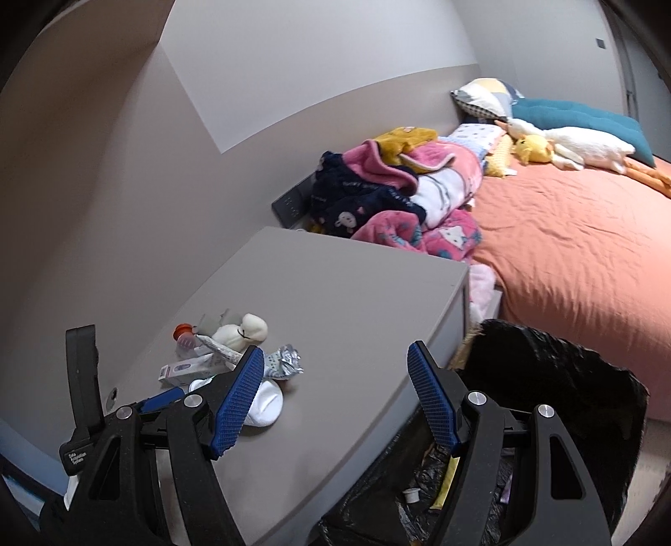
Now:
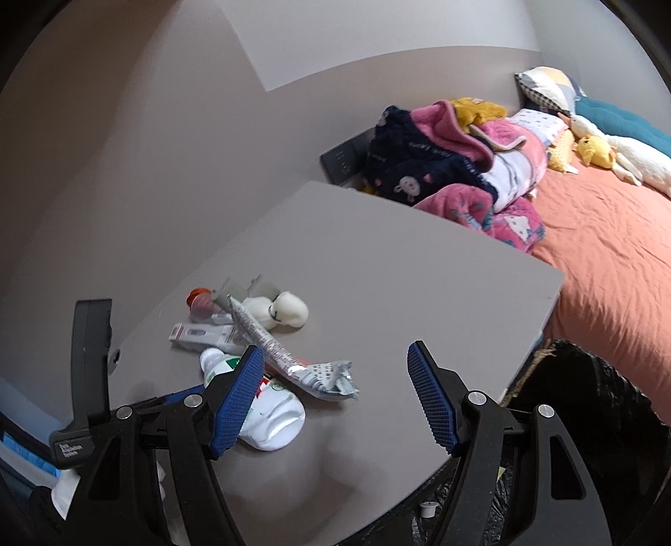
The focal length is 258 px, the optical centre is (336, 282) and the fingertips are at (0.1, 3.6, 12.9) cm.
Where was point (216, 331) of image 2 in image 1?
[199, 361]
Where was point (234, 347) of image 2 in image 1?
[217, 368]
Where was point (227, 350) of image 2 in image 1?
[209, 369]
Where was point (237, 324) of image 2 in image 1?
[214, 351]
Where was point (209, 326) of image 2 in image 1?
[193, 359]
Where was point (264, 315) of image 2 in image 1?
[234, 335]
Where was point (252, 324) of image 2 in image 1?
[222, 350]
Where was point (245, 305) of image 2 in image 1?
[216, 334]
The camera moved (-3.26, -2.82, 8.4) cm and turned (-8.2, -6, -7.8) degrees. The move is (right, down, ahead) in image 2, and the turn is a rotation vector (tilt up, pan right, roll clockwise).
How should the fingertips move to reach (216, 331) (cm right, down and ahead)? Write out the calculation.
In image 1: (199, 361)
Lens distortion: too large to triangulate
Depth by eye ≈ 27.2 cm
Right of the camera ≈ -14.0 cm
Down from the camera ≈ 5.6 cm
From the fingertips = (right, down, depth) − fingertips = (-14.0, 5.6, 27.2) − (0.1, 3.6, 12.9) = (-14.1, 2.0, 14.3) cm
Between the fingers? no
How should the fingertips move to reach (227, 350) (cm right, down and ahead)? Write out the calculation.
In image 1: (209, 369)
Lens distortion: noticeable, but triangulation still works here
Without the rotation = (209, 369) rotated by (8.2, 6, 7.8) degrees = (237, 312)
Shift in y = 312 − 350 = -38 px
Pixels from centre = 312 − 282 = 30 px
Depth = (focal length × move down − pixels from centre × move ahead) / shift = (258 × (-2.82) − 30 × 8.4) / (-38) = (-727.56 − 252) / (-38) = -979.56 / (-38) = 25.8 cm
Right of the camera ≈ -12.0 cm
Down from the camera ≈ 7.4 cm
From the fingertips = (right, down, depth) − fingertips = (-12.0, 7.4, 25.8) − (0.1, 3.6, 12.9) = (-12.1, 3.8, 12.9) cm
Between the fingers? no
